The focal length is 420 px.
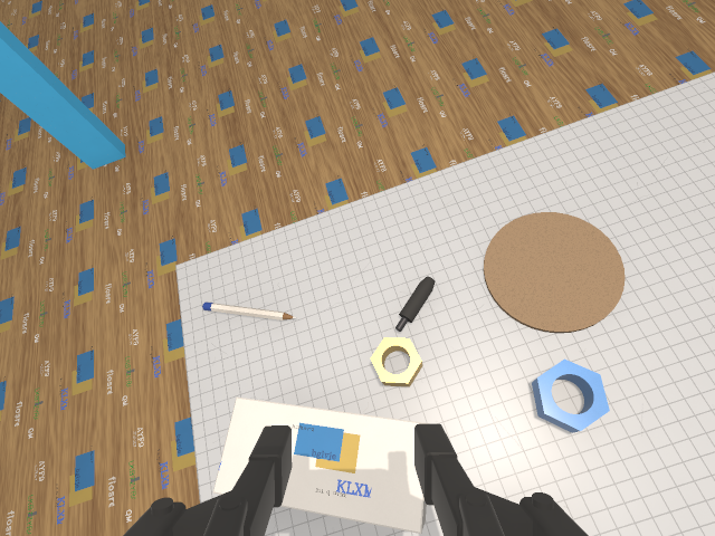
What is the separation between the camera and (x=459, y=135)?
4.856ft

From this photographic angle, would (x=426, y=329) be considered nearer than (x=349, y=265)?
Yes

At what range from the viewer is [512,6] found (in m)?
1.694

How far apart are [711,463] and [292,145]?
1.541 meters

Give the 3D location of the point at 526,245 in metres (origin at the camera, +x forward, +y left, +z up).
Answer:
(0.332, -0.133, 0.018)

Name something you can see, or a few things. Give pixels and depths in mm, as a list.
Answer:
- box [334, 462]: 244 mm
- pencil [247, 312]: 350 mm
- coaster [553, 273]: 319 mm
- nut [388, 350]: 310 mm
- plug [416, 302]: 322 mm

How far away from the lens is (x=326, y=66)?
175.0cm

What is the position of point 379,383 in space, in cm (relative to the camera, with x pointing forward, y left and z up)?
(31.3, -1.6, -8.6)

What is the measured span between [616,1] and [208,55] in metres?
1.693

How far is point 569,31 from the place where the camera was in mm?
1583

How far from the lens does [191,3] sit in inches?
83.41

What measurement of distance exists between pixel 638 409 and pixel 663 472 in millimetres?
38

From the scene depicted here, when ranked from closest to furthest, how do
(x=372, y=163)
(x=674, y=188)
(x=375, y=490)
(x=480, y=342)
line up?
(x=375, y=490) → (x=480, y=342) → (x=674, y=188) → (x=372, y=163)

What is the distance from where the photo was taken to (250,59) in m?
1.857

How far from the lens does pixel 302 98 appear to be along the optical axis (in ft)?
5.572

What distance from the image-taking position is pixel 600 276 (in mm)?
312

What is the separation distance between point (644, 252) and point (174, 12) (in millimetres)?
2472

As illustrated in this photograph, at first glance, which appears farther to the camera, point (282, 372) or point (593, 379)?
point (282, 372)
